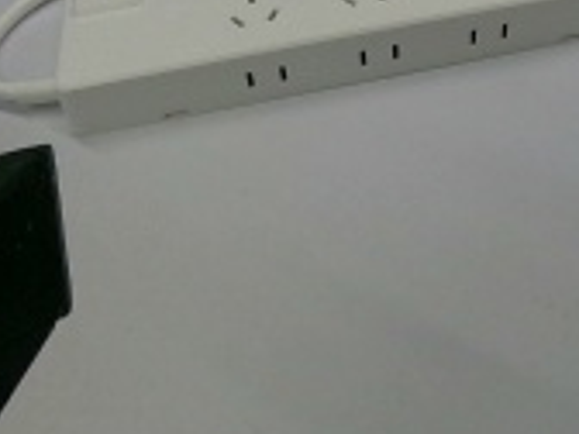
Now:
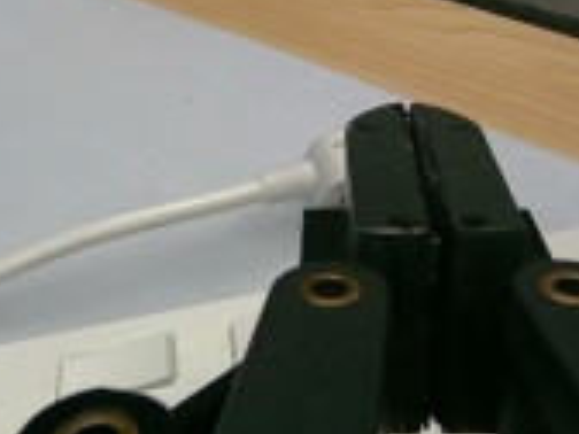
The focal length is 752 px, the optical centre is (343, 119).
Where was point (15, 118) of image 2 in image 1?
out of view
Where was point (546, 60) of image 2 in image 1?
out of view
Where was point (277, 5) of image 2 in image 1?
out of view
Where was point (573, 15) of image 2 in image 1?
out of view
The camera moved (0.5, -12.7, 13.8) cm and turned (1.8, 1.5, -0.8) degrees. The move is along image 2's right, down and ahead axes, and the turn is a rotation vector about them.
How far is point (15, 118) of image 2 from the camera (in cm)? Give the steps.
Same point in image 1: out of view, so can't triangulate
Estimated depth ≈ 30.0 cm
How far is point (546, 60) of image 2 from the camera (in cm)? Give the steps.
Same point in image 1: out of view, so can't triangulate
Estimated depth ≈ 34.4 cm
